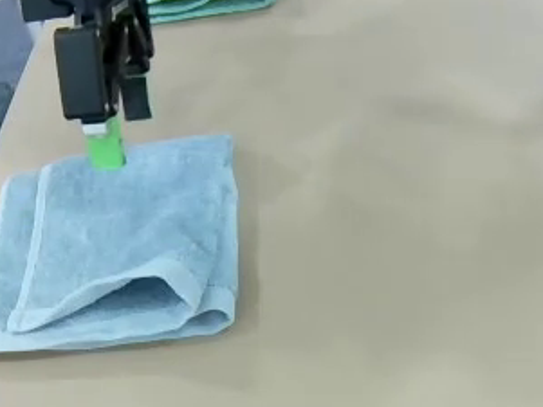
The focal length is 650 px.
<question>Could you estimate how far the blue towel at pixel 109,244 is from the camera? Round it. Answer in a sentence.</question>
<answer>By my estimate, the blue towel at pixel 109,244 is 48 cm from the camera.</answer>
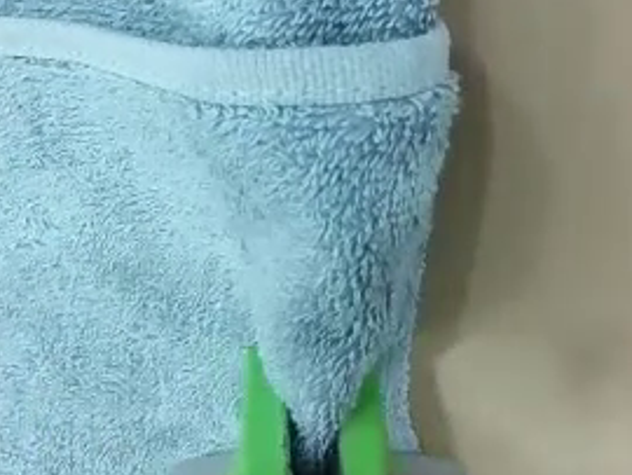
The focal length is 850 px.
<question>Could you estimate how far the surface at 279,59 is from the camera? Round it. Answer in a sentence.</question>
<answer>By my estimate, the surface at 279,59 is 12 cm from the camera.</answer>
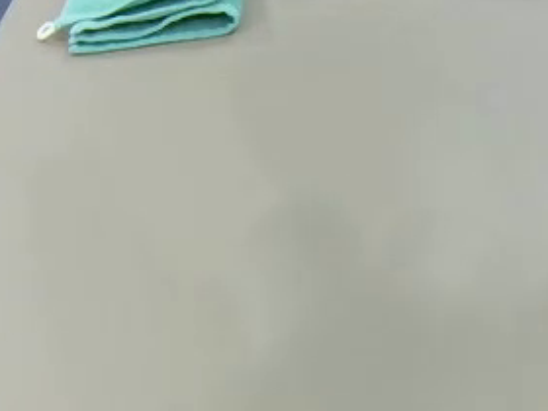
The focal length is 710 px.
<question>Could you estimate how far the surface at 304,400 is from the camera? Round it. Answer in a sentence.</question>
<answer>By my estimate, the surface at 304,400 is 39 cm from the camera.</answer>
